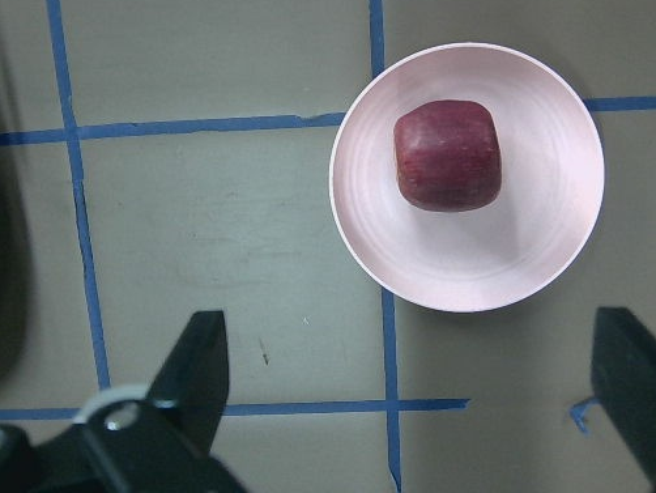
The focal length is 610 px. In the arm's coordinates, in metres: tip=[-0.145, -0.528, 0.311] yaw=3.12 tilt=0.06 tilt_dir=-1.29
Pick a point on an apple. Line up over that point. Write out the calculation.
Apple: pixel (447, 154)
Spot straight below the gripper: (397, 179)
Offset right in the picture ≈ 0.032 m
Offset up in the picture ≈ 0.019 m
Picture right, in the arm's axes = (cos(yaw), sin(yaw)) = (cos(3.12), sin(3.12)) = (-1.000, 0.022)
Picture up, in the arm's axes = (-sin(yaw), cos(yaw)) = (-0.022, -1.000)
Move = offset right × picture right + offset up × picture up = 0.032 × (-1.000, 0.022) + 0.019 × (-0.022, -1.000) = (-0.032, -0.018) m
Target = tip + move = (-0.145, -0.528) + (-0.032, -0.018) = (-0.177, -0.546) m
Length of the move = √((-0.032)² + (-0.018)²) = 0.037 m
Lined up to begin with (within 0.02 m)? 0.037 ≥ 0.02, so no
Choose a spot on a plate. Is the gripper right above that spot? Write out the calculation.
Plate: pixel (539, 245)
Spot straight below the gripper: (397, 179)
Offset right in the picture ≈ 0.107 m
Offset up in the picture ≈ -0.060 m
Picture right, in the arm's axes = (cos(yaw), sin(yaw)) = (cos(3.12), sin(3.12)) = (-1.000, 0.022)
Picture up, in the arm's axes = (-sin(yaw), cos(yaw)) = (-0.022, -1.000)
Move = offset right × picture right + offset up × picture up = 0.107 × (-1.000, 0.022) + (-0.060) × (-0.022, -1.000) = (-0.106, 0.062) m
Target = tip + move = (-0.145, -0.528) + (-0.106, 0.062) = (-0.251, -0.466) m
Length of the move = √((-0.106)² + 0.062²) = 0.123 m
Lined up (within 0.02 m)? 0.123 ≥ 0.02, so no
